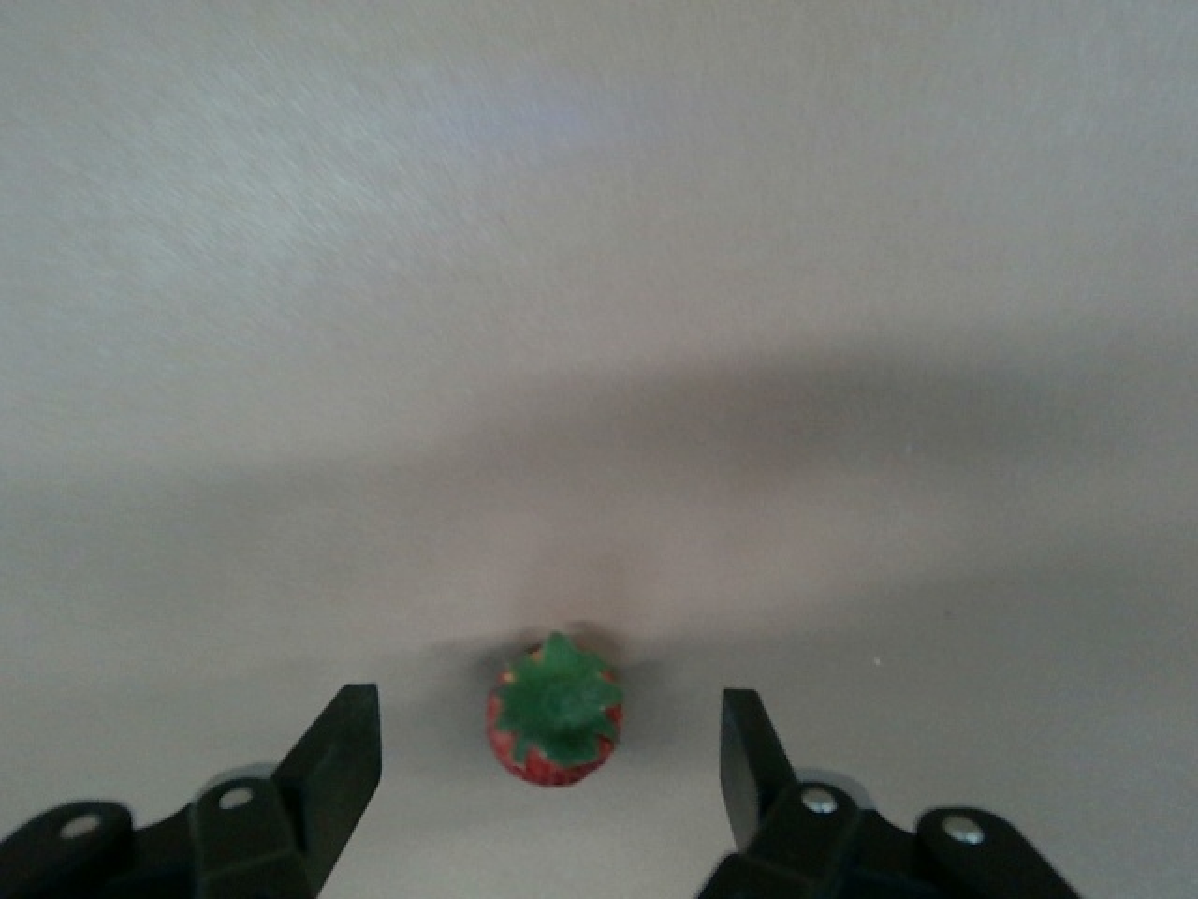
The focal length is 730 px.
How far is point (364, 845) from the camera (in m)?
0.188
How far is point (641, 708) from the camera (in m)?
0.177
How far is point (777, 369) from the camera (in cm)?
15.8
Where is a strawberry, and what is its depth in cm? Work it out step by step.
Position in the image: (555, 707)
Endpoints: (497, 757), (613, 672)
Span in the image = sqrt((613 - 497)**2 + (757 - 672)**2) = 144 px
Real span ~ 3.1 cm
Depth = focal length * real span / span in the image = 730 * 3.1 / 144 = 15.7 cm
